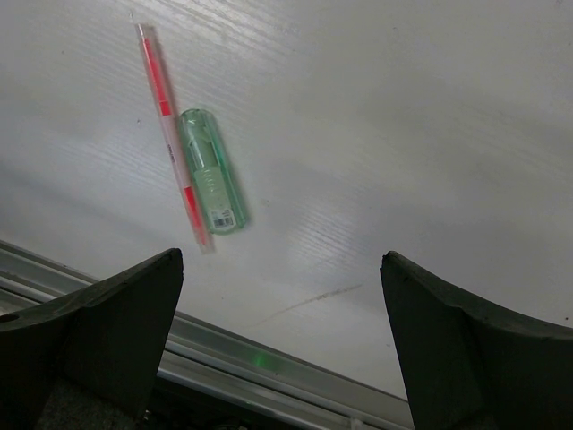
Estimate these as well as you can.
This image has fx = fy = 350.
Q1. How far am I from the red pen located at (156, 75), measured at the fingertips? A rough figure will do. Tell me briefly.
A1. Estimated at 6 inches.

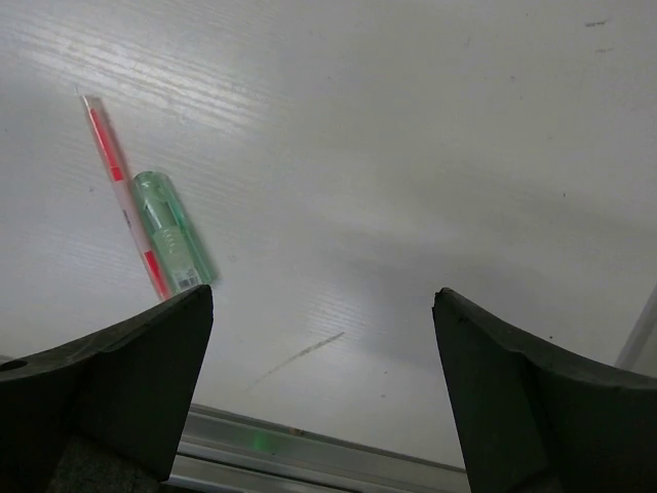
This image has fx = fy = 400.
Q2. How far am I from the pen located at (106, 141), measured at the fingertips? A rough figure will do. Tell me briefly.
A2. Estimated at 8 inches.

